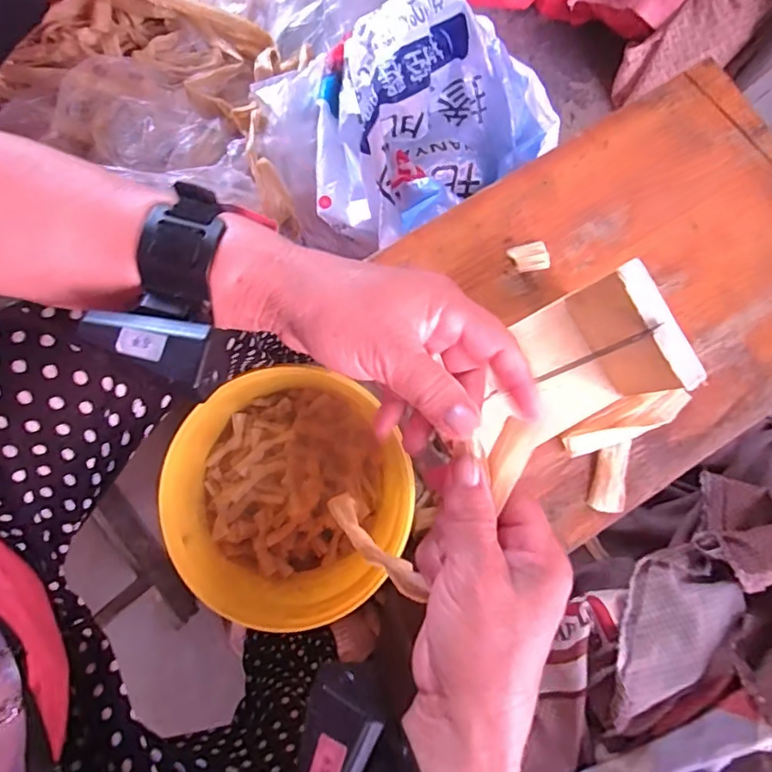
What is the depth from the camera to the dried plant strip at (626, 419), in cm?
35.5
